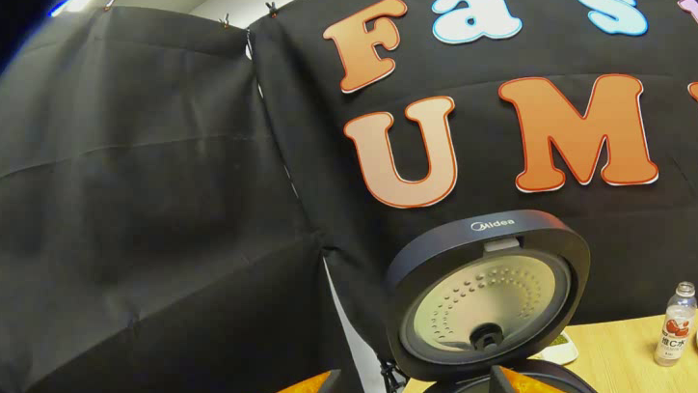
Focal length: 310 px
Input: Between the spot at pixel (563, 45) and the spot at pixel (468, 328), which is further from where the shot was taken?
Output: I think the spot at pixel (563, 45).
Input: Guess how far the spot at pixel (499, 245) is from the lens. I need it in cm.
Output: Roughly 22.8 cm from the viewpoint.
Input: Nearer to camera: the spot at pixel (609, 167), or the spot at pixel (580, 374)?
Output: Going with the spot at pixel (580, 374).
Input: For this image, is the camera closer to the spot at pixel (544, 96) or not, when compared with the spot at pixel (394, 21)? Yes or no?
Output: Yes
Input: Between the spot at pixel (609, 167) and the spot at pixel (499, 245), what's the distance, in cm?
Output: About 55.0 cm.
Input: Using depth, how far is the spot at pixel (563, 45) from the spot at pixel (468, 328), in cm?
Output: Looks like 74.3 cm.
Input: Let me check the distance from the spot at pixel (544, 96) to the spot at pixel (394, 21). I need it in cm.
Output: Somewhere around 49.3 cm.
